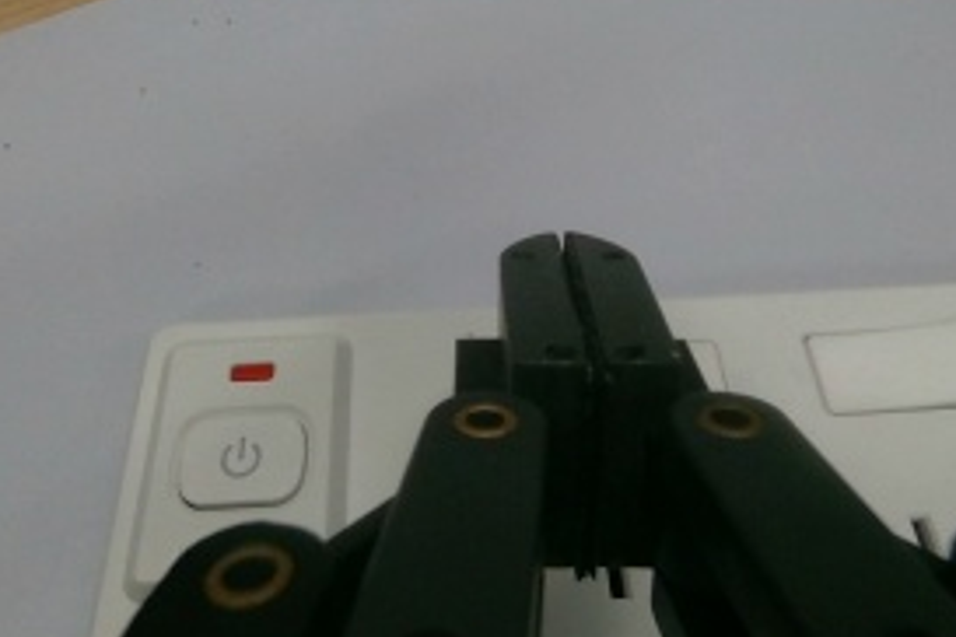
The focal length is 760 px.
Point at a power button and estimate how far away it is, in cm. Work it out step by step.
Location: (243, 449)
Endpoints: (180, 458), (306, 458)
Size in pixels = 306 - 180 = 126 px
Actual size: about 1.8 cm
Depth = focal length * actual size / size in pixels = 760 * 1.8 / 126 = 10.9 cm
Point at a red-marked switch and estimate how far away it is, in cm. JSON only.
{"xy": [250, 372], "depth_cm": 11.6}
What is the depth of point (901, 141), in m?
0.179
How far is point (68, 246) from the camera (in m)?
0.162
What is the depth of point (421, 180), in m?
0.172
